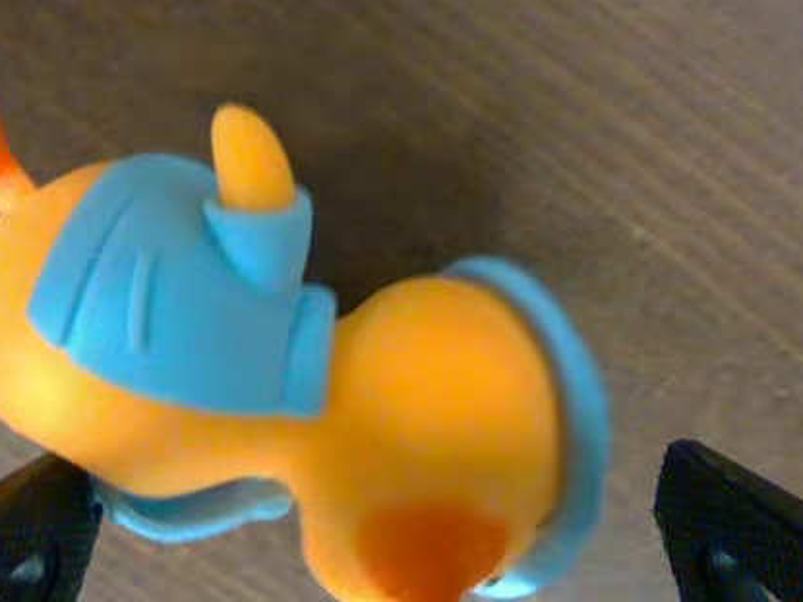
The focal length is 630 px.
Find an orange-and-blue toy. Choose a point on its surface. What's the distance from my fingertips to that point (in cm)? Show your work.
Where the fingertips would meet: at (377, 477), depth ≈ 9.5 cm
Orange-and-blue toy: at (155, 351), depth ≈ 8.3 cm
Ahead = object depth − fingertip depth = 8.3 − 9.5 = -1.2 cm
Right of the fingertips ≈ -2.9 cm
Down from the fingertips ≈ -2.1 cm
Distance = √(ahead² + right² + down²) = √((-1.2)² + (-2.9)² + (-2.1)²) = 3.8 cm
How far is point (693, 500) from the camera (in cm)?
8.6
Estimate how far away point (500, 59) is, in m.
0.15
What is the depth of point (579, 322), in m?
0.14
